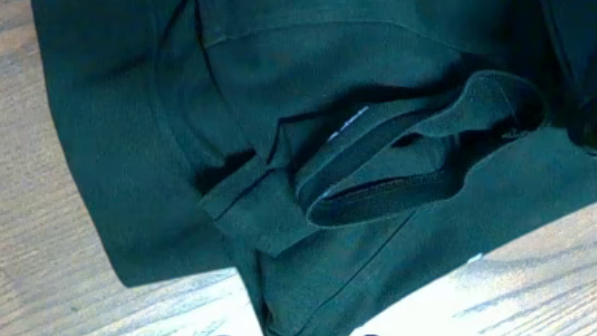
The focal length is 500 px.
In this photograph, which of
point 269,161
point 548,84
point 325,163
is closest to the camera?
point 325,163

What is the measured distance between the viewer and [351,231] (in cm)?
27.8

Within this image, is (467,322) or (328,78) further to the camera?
(467,322)

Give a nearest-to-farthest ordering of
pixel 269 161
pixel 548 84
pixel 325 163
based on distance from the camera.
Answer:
pixel 325 163, pixel 269 161, pixel 548 84

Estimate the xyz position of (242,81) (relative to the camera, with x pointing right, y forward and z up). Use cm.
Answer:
(-3.1, 28.0, 4.8)

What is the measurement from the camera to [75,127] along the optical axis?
28.0cm

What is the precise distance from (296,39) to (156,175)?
0.108 meters

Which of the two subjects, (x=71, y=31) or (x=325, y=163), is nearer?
(x=325, y=163)

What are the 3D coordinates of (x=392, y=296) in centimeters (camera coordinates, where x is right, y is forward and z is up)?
(5.5, 29.4, -7.6)

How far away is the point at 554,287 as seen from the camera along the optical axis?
1.023ft

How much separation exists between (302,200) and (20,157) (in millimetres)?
164

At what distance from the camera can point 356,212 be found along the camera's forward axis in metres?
0.267

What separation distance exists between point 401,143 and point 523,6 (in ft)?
0.380

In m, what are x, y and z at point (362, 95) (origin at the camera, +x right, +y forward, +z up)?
(0.036, 0.283, 0.040)

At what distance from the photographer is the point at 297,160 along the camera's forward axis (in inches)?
10.74

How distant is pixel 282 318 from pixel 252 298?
0.099 ft

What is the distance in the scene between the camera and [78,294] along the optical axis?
28.4 cm

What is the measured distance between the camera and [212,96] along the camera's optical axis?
28.3 centimetres

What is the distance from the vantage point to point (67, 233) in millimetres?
284

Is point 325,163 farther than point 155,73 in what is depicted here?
No

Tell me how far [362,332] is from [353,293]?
0.032m

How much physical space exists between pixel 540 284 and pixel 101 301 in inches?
10.47

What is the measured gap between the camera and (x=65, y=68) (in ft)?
0.923
